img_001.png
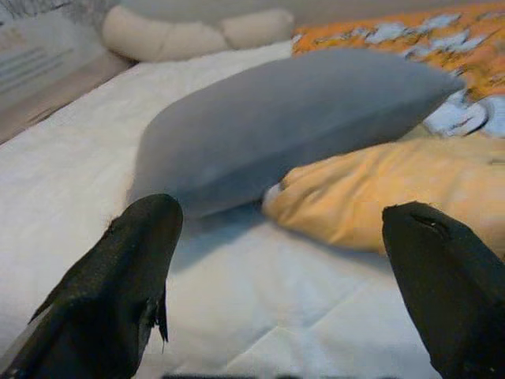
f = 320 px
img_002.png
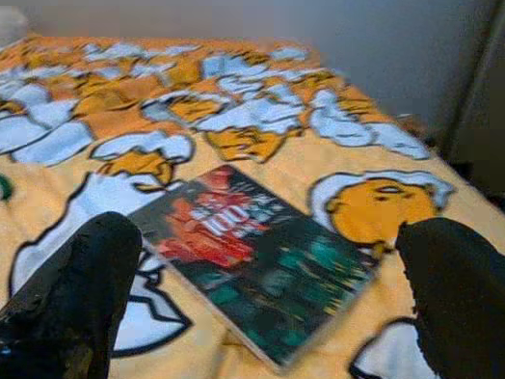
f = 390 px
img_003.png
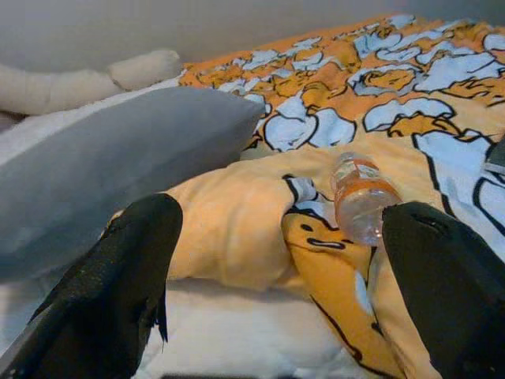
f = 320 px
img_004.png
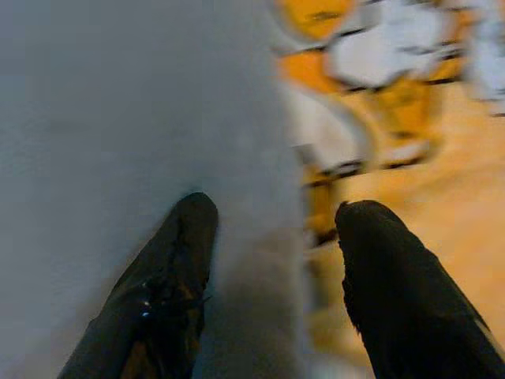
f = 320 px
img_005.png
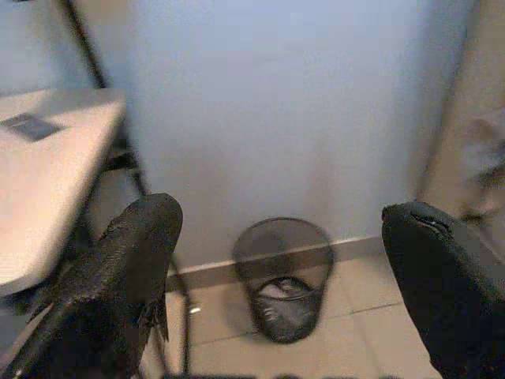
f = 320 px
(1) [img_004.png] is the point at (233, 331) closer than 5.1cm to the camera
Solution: no
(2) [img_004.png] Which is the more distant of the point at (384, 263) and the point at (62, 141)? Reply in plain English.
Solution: Looking at the point at (384, 263) and the point at (62, 141), the one further back is the point at (62, 141).
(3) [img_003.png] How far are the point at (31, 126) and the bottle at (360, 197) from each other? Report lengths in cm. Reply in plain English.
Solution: The Euclidean distance from the point at (31, 126) to the bottle at (360, 197) measures 123.9cm.
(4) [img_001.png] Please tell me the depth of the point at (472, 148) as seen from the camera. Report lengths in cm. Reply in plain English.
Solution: Looking through the camera, the point at (472, 148) is about 37.1cm away.
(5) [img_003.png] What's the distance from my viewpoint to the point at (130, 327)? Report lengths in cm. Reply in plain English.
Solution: Along the camera's viewing axis, the point at (130, 327) is 6.8cm out.
